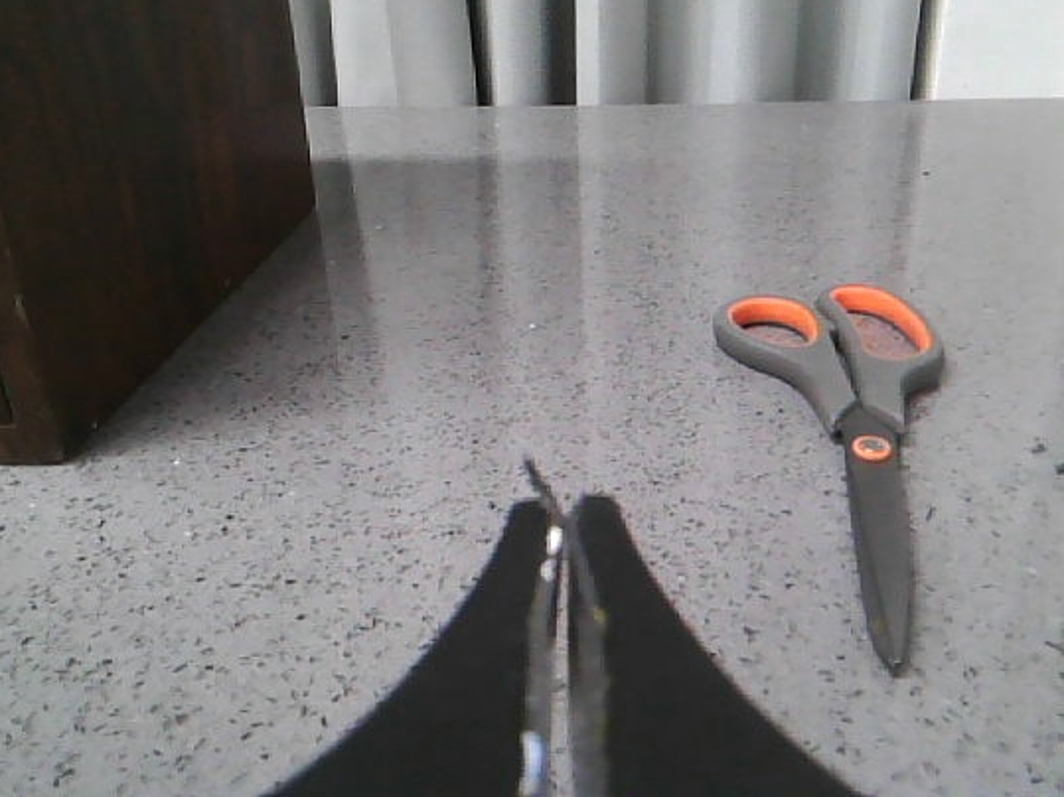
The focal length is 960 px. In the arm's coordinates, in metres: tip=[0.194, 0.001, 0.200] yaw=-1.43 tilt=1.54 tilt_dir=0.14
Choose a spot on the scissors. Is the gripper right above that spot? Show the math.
Scissors: pixel (857, 425)
Going straight down, the gripper lands: below the picture
Error right in the picture ~ 0.083 m
Error up in the picture ~ 0.160 m
Picture right, in the arm's axes = (cos(yaw), sin(yaw)) = (cos(-1.43), sin(-1.43)) = (0.140, -0.990)
Picture up, in the arm's axes = (-sin(yaw), cos(yaw)) = (0.990, 0.140)
Move = error right * picture right + error up * picture up = 0.083 * (0.140, -0.990) + 0.160 * (0.990, 0.140) = (0.170, -0.060) m
Goal = tip + move = (0.194, 0.001) + (0.170, -0.060) = (0.364, -0.059) m
Distance to move = sqrt(0.170**2 + (-0.060)**2) = 0.180 m
Lined up (within 0.02 m)? 0.180 >= 0.02, so no
